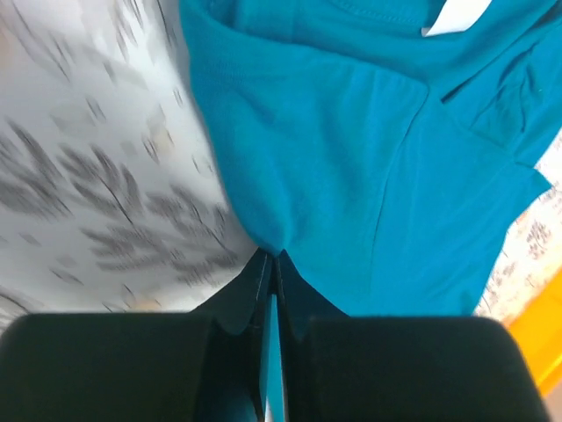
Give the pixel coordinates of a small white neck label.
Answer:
(457, 13)

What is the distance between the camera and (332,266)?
0.546 feet

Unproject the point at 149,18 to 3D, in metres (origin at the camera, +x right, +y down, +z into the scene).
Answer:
(-0.032, -0.050, 0.088)

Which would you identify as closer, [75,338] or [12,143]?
[75,338]

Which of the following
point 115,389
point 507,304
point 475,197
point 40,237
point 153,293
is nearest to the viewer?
point 115,389

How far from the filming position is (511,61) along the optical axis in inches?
6.58

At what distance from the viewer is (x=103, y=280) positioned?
0.386 feet

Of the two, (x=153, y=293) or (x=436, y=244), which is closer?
(x=153, y=293)

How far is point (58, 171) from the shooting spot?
9.4 centimetres

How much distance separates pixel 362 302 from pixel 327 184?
90mm

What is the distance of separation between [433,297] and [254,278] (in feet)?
0.660

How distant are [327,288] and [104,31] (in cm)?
14.0

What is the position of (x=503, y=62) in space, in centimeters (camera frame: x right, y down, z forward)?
(11.0, -7.3, 16.3)

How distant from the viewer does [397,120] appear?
144 millimetres

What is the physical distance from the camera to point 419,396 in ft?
0.094

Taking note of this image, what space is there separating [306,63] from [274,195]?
4.6 cm

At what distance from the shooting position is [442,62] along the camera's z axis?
14.4 centimetres

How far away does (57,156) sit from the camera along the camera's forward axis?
92mm
